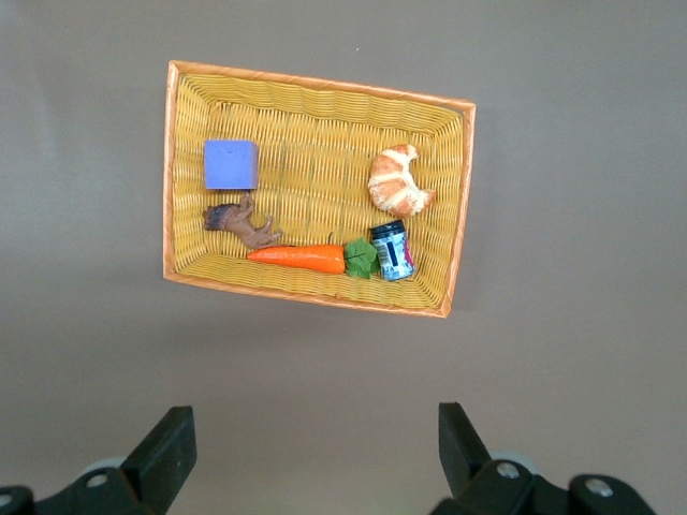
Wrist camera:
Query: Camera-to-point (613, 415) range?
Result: Around 64.1 cm.
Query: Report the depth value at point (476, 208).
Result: Around 60.2 cm.
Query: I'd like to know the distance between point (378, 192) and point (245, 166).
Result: Around 17.8 cm.
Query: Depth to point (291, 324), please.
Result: Around 62.3 cm.
